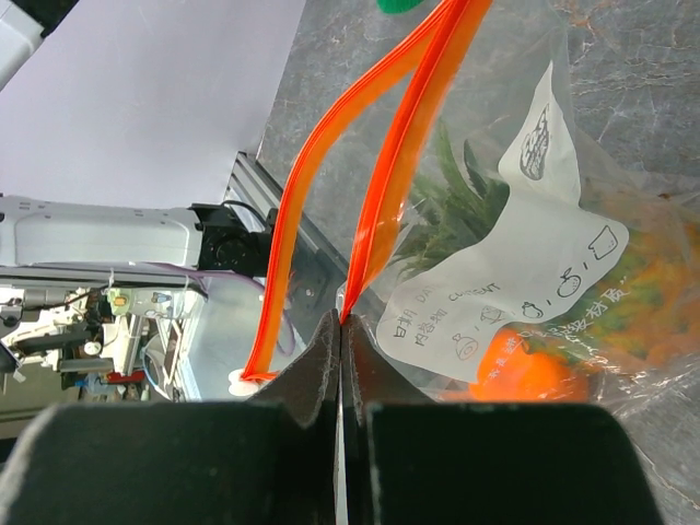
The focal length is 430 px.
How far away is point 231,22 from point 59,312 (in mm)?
1054

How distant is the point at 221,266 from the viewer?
1.722ft

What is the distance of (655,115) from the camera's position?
0.274 m

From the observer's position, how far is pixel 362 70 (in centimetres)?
52.9

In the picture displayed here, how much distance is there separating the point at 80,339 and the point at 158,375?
0.263 metres

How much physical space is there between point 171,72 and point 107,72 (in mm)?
93

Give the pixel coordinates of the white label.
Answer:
[514,263]

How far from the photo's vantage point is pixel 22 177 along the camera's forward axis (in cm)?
67.6

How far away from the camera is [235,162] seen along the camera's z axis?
0.835 m

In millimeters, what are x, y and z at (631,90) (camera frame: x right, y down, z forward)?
(192, -118, 287)

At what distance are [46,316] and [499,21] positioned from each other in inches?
55.53

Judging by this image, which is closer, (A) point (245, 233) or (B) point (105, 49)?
(A) point (245, 233)

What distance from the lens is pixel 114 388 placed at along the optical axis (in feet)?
14.035

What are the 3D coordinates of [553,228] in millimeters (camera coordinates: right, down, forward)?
(89, -15, 183)

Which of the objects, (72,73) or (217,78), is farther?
(217,78)

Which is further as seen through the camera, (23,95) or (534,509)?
(23,95)

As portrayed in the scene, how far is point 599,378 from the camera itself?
0.275 metres

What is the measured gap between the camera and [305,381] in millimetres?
88
